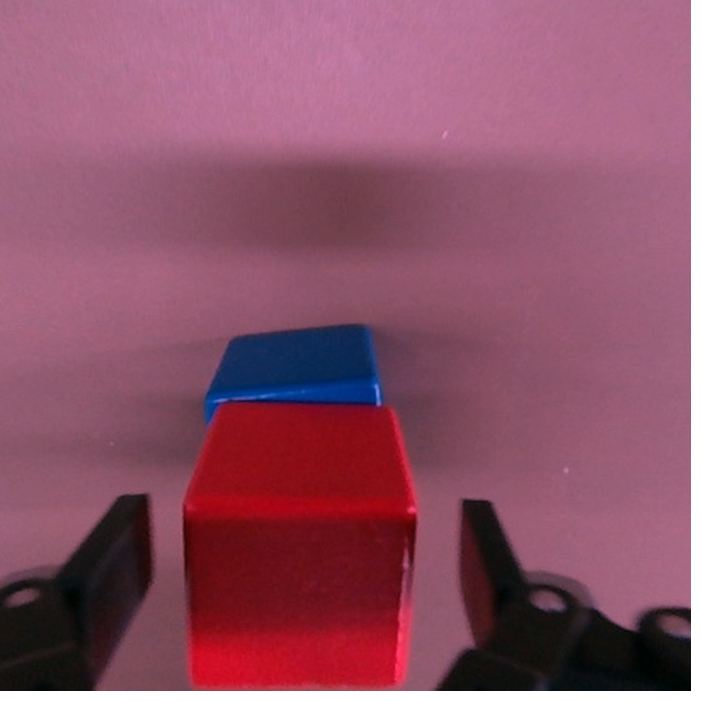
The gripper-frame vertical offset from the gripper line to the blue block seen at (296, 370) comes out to 31 millimeters up.
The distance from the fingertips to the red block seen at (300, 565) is 26 millimeters.
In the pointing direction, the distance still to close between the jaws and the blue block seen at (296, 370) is 35 millimeters.
